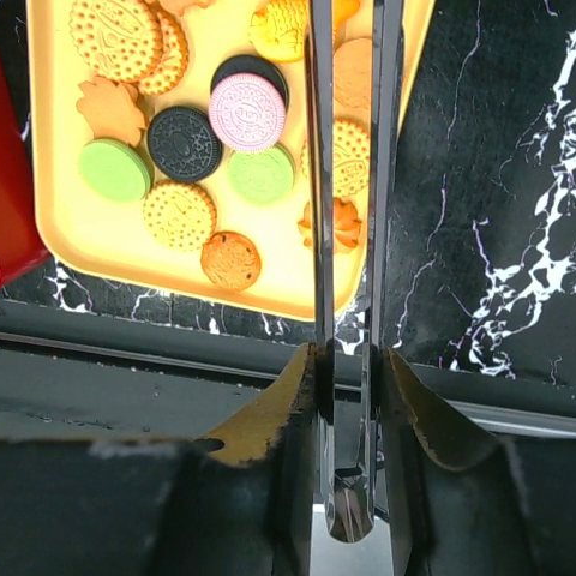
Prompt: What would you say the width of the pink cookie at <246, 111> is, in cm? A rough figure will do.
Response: The pink cookie at <246, 111>: about 4 centimetres.

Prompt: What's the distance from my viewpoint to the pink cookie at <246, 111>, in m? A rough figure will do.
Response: It's 0.28 metres away.

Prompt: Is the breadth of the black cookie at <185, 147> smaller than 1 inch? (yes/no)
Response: No

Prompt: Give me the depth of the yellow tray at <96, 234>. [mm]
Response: That's 325 millimetres.

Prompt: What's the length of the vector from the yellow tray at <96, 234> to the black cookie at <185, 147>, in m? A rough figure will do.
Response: It comes to 0.10 metres.

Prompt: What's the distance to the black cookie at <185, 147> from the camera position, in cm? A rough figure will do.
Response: It's roughly 29 centimetres from the lens.

